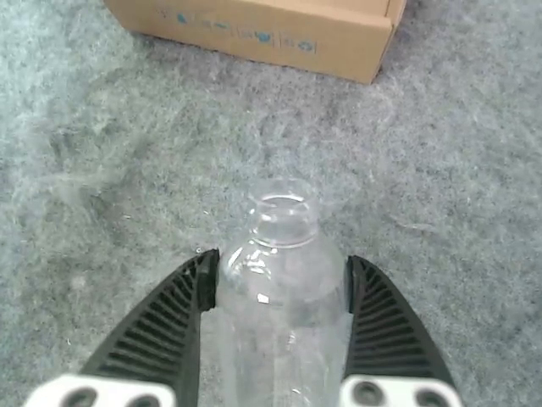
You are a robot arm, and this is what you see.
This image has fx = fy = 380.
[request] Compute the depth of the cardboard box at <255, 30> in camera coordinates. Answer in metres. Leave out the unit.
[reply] 0.202
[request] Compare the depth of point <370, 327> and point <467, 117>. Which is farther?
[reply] point <467, 117>
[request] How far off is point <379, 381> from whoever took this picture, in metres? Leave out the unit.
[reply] 0.078
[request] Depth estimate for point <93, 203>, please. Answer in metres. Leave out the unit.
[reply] 0.222
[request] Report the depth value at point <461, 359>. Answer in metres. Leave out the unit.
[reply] 0.198
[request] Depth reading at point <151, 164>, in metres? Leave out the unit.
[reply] 0.224
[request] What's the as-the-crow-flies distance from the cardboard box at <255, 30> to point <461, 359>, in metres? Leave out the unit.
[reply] 0.202
